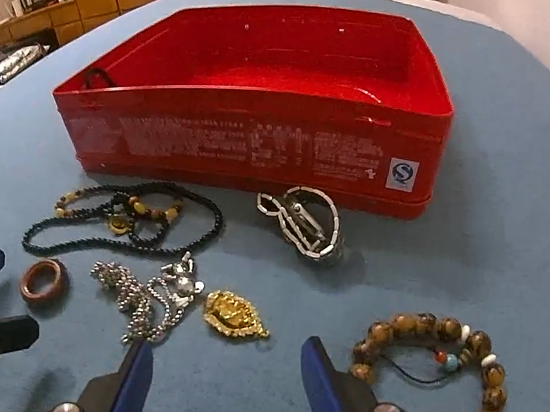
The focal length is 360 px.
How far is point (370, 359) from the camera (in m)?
0.13
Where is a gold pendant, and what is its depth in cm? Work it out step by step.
Position in the image: (234, 316)
Opposite edges: (203, 302), (269, 334)
Size in pixels = sqrt((269 - 203)**2 + (334 - 302)**2) = 73 px
Real size ~ 3.2 cm
Depth = focal length * real size / size in pixels = 360 * 3.2 / 73 = 15.8 cm
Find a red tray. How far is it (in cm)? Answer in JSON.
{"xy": [261, 135], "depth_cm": 17.8}
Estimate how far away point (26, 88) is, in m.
0.43
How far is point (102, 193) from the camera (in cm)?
22.7
